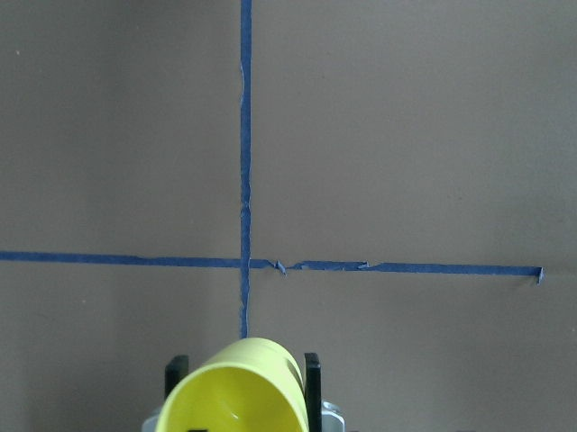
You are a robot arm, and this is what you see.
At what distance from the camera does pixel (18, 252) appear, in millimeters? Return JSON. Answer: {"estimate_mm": 419}
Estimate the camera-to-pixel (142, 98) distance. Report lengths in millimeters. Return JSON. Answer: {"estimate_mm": 396}
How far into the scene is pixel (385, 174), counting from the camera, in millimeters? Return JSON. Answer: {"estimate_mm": 411}
